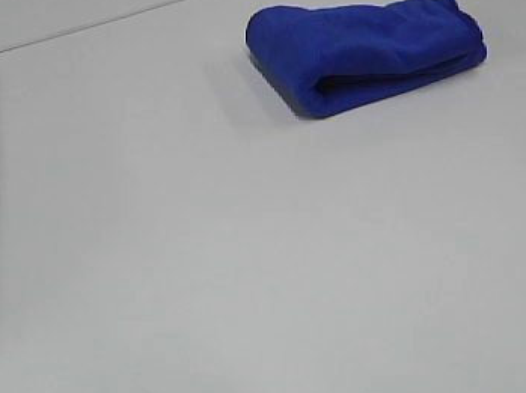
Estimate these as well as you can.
Please work out how wide the towel seen at x=336, y=59 is.
Options: 8.0 cm | 5.4 cm
Answer: 8.0 cm
how long the towel seen at x=336, y=59 in real life
Options: 18.0 cm | 36.4 cm
Answer: 18.0 cm
